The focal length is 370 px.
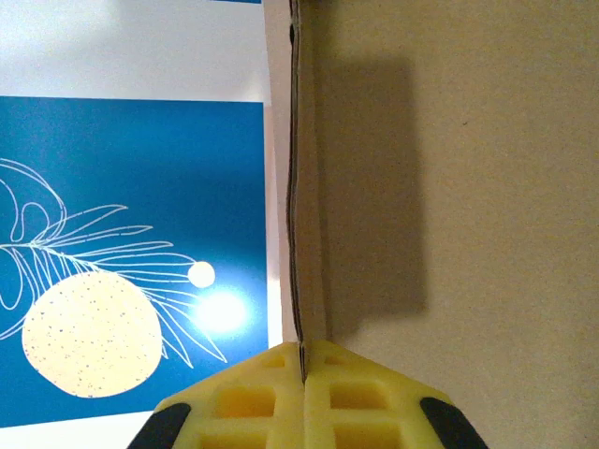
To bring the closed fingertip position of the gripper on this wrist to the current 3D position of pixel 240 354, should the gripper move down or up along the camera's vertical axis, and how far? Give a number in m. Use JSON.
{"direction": "down", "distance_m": 0.150}

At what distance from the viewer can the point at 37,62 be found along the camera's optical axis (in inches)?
17.13

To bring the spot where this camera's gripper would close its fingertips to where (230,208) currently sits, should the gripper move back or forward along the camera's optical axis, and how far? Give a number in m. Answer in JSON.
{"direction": "forward", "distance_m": 0.400}

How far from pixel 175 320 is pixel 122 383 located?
0.113m

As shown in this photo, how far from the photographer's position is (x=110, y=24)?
44.4 cm

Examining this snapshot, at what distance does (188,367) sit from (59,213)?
0.863 feet

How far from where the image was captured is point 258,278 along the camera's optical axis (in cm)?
51.1

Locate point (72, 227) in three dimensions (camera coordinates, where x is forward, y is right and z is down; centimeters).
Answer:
(46.2, -28.8, 0.5)

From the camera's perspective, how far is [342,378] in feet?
0.237

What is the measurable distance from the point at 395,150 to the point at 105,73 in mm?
460

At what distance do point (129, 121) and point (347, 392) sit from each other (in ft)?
1.562

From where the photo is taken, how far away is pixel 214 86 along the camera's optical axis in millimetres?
472

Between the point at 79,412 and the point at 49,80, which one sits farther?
the point at 79,412

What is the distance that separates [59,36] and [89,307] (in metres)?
0.336

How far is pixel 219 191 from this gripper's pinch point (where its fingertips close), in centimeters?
41.7

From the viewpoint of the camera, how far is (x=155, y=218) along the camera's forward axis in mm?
479

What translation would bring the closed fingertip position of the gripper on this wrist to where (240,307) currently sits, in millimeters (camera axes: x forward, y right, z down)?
(418, -85, 81)

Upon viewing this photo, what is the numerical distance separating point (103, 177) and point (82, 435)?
352 millimetres

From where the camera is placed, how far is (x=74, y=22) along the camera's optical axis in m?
0.437

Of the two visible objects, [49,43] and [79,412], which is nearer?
[49,43]

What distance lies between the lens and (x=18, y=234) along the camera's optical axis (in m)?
0.452

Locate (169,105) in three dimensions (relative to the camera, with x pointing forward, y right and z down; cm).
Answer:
(46.6, -16.6, -15.1)

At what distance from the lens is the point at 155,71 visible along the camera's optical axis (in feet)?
1.504

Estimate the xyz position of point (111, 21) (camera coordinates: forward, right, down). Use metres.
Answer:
(0.444, -0.229, -0.246)
